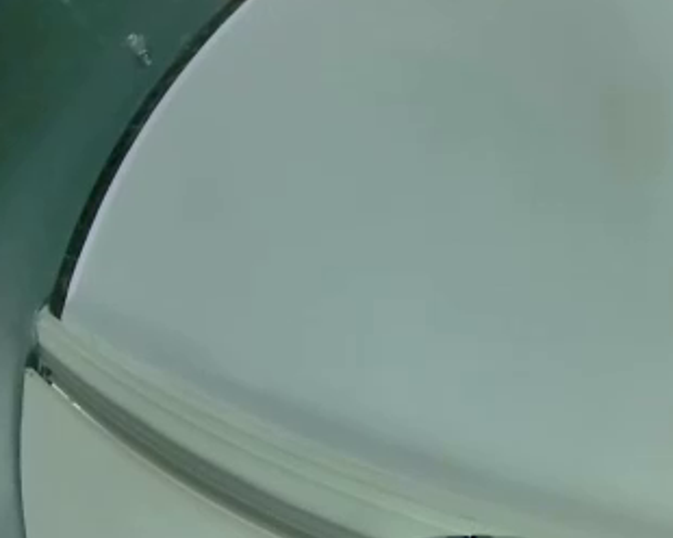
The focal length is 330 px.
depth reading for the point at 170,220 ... 47.2cm
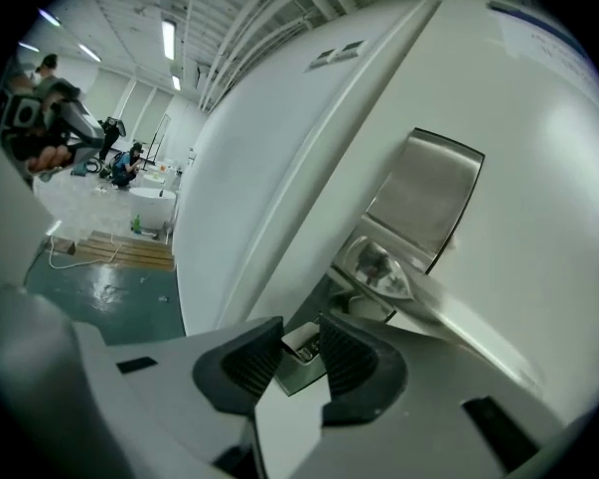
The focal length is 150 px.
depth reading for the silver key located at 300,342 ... 10.0cm
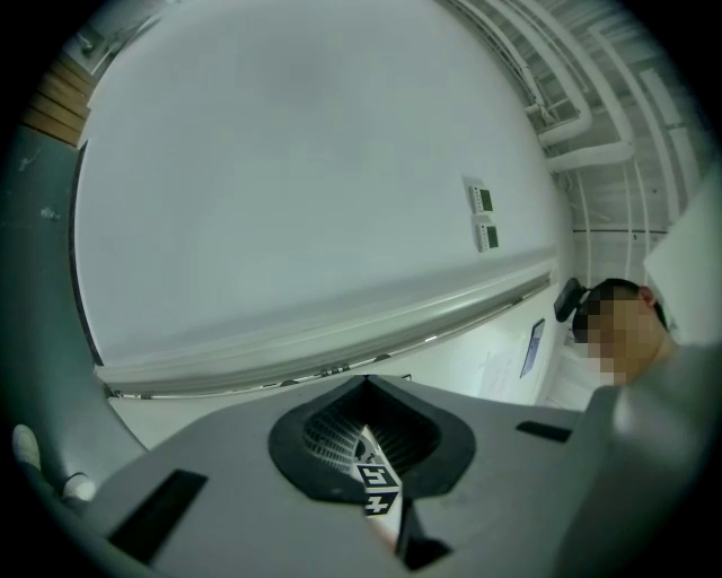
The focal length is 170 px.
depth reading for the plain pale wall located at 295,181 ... 28.8cm
